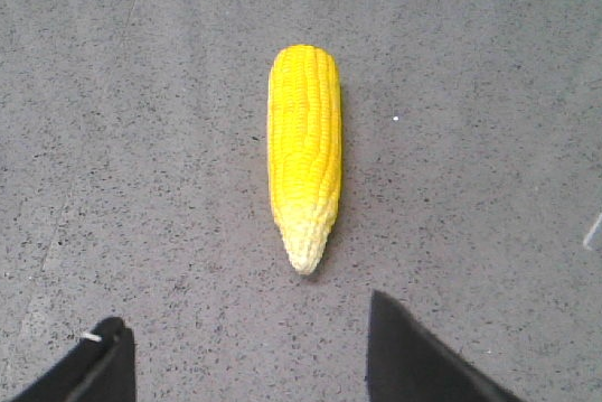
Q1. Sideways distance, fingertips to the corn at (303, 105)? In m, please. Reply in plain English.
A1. The lateral move that lines the hand up with the corn at (303, 105) is 0.033 m right.

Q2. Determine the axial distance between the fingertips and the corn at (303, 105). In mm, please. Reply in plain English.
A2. The approach depth from the fingertips to the corn at (303, 105) is about 252 mm.

